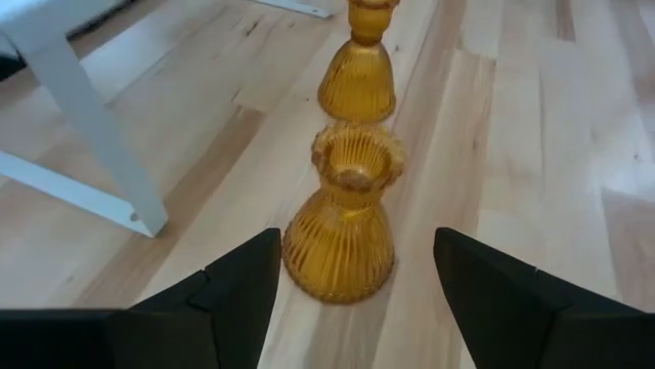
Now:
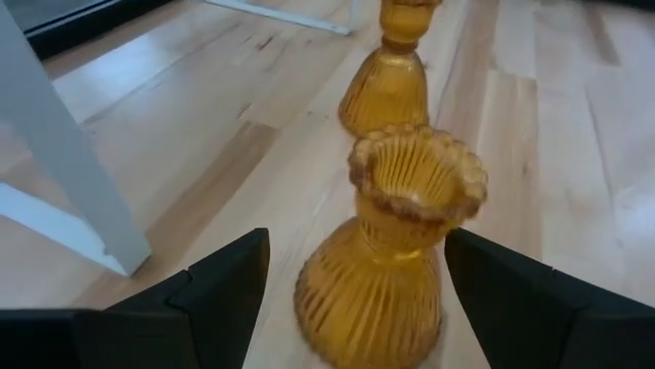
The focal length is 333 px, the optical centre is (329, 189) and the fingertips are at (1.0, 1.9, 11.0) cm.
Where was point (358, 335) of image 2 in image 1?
[327, 272]
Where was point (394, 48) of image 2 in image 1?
[362, 41]
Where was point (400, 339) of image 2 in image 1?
[358, 274]
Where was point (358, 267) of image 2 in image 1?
[326, 224]
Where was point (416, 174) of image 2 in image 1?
[362, 156]
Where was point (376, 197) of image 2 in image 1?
[327, 174]
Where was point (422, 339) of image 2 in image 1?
[375, 274]
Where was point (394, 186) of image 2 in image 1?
[346, 165]
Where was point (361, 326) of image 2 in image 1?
[329, 265]
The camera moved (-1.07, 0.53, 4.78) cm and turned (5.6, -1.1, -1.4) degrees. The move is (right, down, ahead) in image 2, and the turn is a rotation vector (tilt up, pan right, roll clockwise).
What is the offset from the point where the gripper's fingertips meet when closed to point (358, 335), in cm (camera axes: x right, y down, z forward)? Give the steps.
Same point in image 1: (327, 272)
Lens distortion: small
Without the rotation = (327, 272) rotated by (-5.6, 1.1, 1.4) degrees = (331, 308)
Parallax in x = 331 - 358 = -27 px
Pixels from centre = 331 - 329 = 2 px
Depth = (focal length * move right - pixels from centre * move ahead) / parallax = (333 * (-1.07) - 2 * 4.78) / (-27) = (-356.31 - 9.56) / (-27) = -365.87 / (-27) = 13.6 cm
Right of the camera = (x - centre x) * depth / focal length = (358 - 329) * 13.6 / 333 = 1.2 cm
Down from the camera = (y - centre y) * depth / focal length = (335 - 189) * 13.6 / 333 = 6.0 cm
From the fingertips = (right, down, depth) - fingertips = (1.2, 6.0, 13.6) - (1.0, 1.9, 11.0) = (0.2, 4.1, 2.6) cm
Between the fingers? no
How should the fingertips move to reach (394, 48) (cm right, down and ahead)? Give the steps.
Same point in image 1: (362, 41)
Lens distortion: small
Without the rotation = (362, 41) rotated by (-5.6, 1.1, 1.4) degrees = (370, 79)
Parallax in y = 79 - 48 = 31 px
Pixels from centre = 79 - 189 = -110 px
Depth = (focal length * move down - pixels from centre * move ahead) / parallax = (333 * 0.53 - (-110) * 4.78) / 31 = (176.49 - (-525.8)) / 31 = 702.29 / 31 = 22.7 cm
Right of the camera = (x - centre x) * depth / focal length = (394 - 329) * 22.7 / 333 = 4.4 cm
Down from the camera = (y - centre y) * depth / focal length = (48 - 189) * 22.7 / 333 = -9.6 cm
From the fingertips = (right, down, depth) - fingertips = (4.4, -9.6, 22.7) - (1.0, 1.9, 11.0) = (3.4, -11.5, 11.7) cm
Between the fingers? no
